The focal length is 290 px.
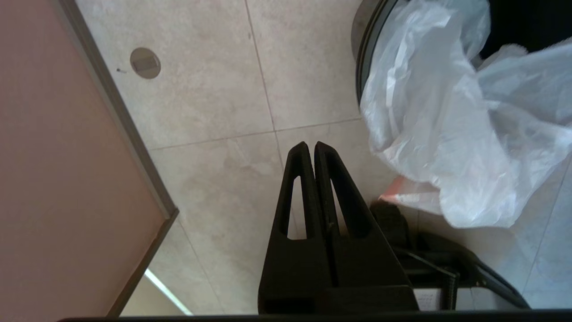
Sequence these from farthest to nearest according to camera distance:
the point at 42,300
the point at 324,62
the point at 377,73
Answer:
1. the point at 324,62
2. the point at 42,300
3. the point at 377,73

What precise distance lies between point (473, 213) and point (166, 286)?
93.9cm

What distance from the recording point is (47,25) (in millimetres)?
479

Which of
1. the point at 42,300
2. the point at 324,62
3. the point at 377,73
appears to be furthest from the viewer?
the point at 324,62

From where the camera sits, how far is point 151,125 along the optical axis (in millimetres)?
659

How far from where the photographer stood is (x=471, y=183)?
1.000 ft

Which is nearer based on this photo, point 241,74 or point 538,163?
point 538,163

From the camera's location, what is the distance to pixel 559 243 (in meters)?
0.739

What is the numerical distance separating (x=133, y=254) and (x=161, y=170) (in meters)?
0.209

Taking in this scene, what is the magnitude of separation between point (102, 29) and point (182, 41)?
0.154m

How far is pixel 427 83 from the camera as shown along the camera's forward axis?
313mm

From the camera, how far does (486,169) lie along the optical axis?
0.995 ft

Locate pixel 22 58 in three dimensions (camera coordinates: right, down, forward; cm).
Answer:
(-38.0, -15.4, 43.0)

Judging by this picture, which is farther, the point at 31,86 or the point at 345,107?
the point at 345,107

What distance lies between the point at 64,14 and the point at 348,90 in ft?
1.736

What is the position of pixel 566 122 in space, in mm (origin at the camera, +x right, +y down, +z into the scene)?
(296, -44, 303)

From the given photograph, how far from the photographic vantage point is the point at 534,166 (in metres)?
0.308

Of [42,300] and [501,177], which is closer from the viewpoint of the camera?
[501,177]

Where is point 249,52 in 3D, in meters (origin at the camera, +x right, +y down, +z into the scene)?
(-0.065, -0.215, 0.565)

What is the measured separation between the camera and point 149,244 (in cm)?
64.9

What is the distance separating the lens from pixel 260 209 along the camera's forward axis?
0.756 metres

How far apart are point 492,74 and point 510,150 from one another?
0.087 m

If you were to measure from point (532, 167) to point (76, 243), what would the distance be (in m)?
0.625
